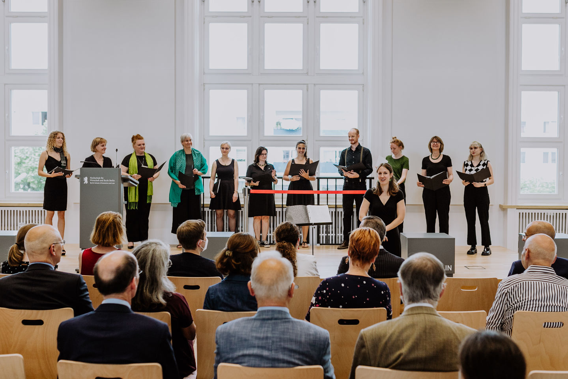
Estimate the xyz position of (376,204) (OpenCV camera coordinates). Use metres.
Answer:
(0.92, 0.15, 4.85)

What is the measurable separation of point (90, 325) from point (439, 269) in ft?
3.98

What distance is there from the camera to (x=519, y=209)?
7312mm

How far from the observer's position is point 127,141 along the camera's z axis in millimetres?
7398

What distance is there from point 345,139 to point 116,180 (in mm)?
3941

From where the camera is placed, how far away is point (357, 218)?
740cm

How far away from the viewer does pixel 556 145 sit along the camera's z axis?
755cm

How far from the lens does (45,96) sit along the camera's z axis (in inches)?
306

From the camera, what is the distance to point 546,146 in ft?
24.7

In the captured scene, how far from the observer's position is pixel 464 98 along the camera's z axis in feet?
24.1

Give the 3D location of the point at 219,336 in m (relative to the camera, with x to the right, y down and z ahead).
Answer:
(-0.22, 0.49, 1.64)

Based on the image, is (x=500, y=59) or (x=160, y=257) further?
(x=500, y=59)

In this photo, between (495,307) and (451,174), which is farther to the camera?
(451,174)

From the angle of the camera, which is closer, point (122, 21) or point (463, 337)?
point (463, 337)

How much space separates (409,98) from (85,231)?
4926 millimetres

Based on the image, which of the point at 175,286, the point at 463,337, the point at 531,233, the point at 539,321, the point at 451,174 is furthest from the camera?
the point at 451,174

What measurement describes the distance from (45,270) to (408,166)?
5659 millimetres

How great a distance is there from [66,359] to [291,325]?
30.6 inches

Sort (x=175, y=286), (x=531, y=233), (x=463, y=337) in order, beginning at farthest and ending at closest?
1. (x=531, y=233)
2. (x=175, y=286)
3. (x=463, y=337)

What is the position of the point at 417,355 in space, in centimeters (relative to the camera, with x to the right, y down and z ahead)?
(44, 54, 160)

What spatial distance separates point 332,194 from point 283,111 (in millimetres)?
1592

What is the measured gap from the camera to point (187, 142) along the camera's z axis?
6766 mm

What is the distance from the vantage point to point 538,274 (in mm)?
2336
